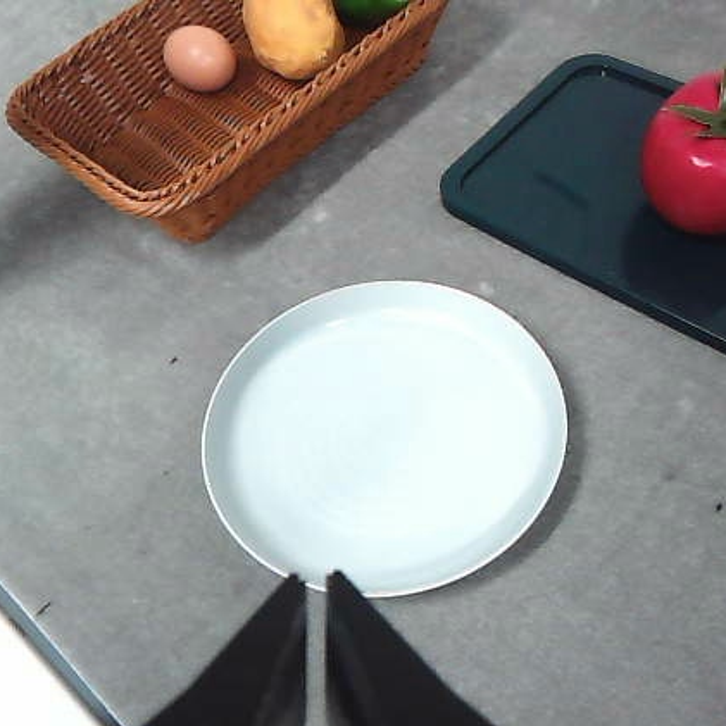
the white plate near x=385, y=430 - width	0.183 m.
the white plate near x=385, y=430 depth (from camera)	0.406 m.
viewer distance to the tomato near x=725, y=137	0.383 m.
